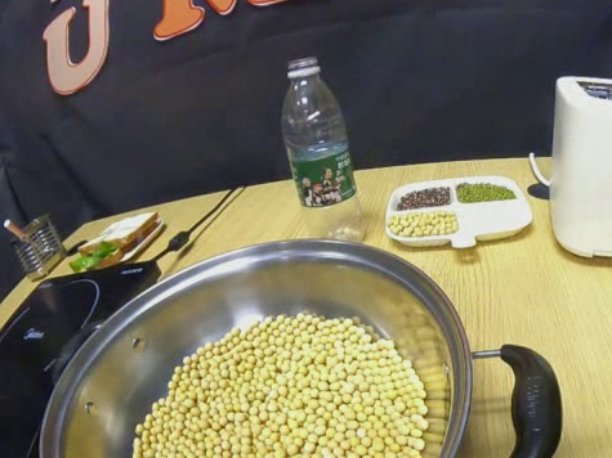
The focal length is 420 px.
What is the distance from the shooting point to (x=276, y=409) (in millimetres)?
235

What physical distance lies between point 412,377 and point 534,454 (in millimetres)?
111

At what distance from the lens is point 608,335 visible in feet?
0.691

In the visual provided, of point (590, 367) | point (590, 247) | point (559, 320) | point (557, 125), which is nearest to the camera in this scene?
point (590, 367)

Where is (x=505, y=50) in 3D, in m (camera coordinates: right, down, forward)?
(0.269, -0.328, 0.532)

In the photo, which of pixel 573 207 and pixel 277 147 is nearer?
pixel 573 207

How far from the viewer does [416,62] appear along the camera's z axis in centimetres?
58.9

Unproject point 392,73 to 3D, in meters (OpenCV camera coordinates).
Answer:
(0.113, -0.283, 0.610)

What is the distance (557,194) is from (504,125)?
335 millimetres

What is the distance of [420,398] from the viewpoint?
20.7cm

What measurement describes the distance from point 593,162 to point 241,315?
300 millimetres

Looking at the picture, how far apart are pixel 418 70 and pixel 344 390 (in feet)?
1.817

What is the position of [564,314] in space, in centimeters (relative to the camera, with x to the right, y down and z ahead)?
(18.2, 6.8, 24.4)

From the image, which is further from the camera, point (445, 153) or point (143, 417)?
point (445, 153)

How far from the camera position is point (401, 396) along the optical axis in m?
0.213

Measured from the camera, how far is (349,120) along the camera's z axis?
669 millimetres

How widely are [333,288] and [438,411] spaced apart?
0.415 ft

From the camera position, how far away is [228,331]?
313 millimetres

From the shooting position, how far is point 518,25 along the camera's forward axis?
1.655ft

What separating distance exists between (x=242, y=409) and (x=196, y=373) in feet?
0.190

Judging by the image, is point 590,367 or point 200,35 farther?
point 200,35

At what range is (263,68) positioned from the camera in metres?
0.666

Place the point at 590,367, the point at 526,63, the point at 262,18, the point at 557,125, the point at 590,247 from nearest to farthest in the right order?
the point at 590,367 → the point at 590,247 → the point at 557,125 → the point at 526,63 → the point at 262,18
